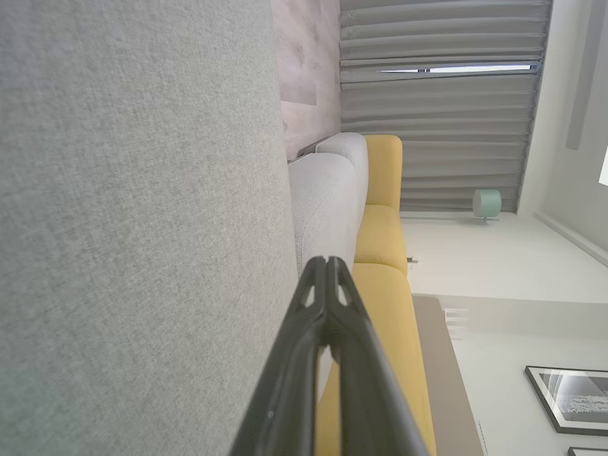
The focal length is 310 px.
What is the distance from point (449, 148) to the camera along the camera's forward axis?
334.8cm

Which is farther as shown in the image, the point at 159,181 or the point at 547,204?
the point at 547,204

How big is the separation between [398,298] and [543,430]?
3.007 ft

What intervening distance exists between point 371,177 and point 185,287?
2.707 meters

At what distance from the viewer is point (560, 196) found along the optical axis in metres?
2.968

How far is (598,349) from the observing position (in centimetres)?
172.1

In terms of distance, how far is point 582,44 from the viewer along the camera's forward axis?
2.696 meters

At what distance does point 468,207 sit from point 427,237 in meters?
1.056

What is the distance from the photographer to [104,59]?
0.414 ft

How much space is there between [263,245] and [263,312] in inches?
2.39

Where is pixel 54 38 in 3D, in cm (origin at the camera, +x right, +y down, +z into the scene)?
(-8.4, -6.4, 10.8)

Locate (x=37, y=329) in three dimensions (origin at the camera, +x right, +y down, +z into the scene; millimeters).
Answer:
(-89, 34, 103)

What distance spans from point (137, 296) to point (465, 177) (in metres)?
3.832

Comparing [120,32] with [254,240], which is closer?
[120,32]

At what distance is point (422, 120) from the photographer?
3.319 m

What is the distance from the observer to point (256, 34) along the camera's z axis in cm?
28.1

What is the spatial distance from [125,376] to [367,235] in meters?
2.000

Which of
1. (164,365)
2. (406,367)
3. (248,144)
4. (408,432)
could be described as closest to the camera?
(408,432)

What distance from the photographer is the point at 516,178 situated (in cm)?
331.2

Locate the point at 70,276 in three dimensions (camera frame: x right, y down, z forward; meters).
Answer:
(-0.084, 0.018, 0.114)

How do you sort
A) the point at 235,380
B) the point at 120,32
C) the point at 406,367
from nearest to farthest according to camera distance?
the point at 120,32 → the point at 235,380 → the point at 406,367

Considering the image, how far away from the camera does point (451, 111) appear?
3.232 metres

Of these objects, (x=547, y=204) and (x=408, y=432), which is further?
(x=547, y=204)
